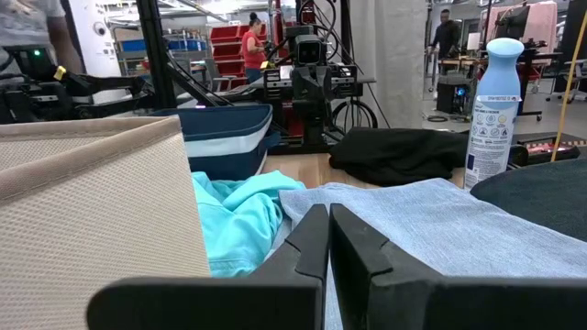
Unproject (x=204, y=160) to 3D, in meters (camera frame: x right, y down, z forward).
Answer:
(-0.166, -0.011, 0.532)

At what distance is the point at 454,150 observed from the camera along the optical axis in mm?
567

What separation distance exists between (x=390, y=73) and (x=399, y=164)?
198.1 centimetres

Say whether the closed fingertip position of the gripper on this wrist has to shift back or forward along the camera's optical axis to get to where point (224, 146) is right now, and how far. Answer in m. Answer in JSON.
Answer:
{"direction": "forward", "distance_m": 0.413}

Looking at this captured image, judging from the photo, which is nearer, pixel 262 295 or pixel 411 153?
pixel 262 295

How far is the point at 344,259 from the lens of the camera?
8.2cm

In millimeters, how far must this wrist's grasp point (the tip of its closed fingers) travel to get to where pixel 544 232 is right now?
325

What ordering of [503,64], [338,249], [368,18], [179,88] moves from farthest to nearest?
[368,18]
[179,88]
[503,64]
[338,249]

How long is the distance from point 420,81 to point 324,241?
2.654m

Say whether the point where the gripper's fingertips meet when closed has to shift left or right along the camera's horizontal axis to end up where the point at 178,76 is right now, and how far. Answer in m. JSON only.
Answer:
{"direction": "left", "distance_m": 0.297}

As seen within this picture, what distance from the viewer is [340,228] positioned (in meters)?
0.084

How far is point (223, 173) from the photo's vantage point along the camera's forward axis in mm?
547

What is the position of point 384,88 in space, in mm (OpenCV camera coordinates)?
(706, -633, 2375)

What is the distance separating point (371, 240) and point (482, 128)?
482 millimetres

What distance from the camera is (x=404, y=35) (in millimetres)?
2233

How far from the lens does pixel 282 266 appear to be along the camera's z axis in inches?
2.42

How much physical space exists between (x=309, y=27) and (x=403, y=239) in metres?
0.465

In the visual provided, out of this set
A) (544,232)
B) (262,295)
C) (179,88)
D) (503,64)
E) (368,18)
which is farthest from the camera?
(368,18)

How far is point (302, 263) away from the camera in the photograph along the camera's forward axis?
0.063m

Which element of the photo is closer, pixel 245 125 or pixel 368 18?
pixel 245 125

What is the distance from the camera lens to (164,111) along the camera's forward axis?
2.379 ft

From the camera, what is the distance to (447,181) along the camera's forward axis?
0.464 metres

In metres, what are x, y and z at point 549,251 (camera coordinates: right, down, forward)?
(0.252, 0.085, 0.292)

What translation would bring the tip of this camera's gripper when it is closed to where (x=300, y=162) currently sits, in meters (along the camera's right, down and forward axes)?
(-0.002, -0.029, 0.608)

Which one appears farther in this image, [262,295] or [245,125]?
[245,125]

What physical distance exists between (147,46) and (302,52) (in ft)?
1.206

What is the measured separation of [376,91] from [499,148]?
201.4 centimetres
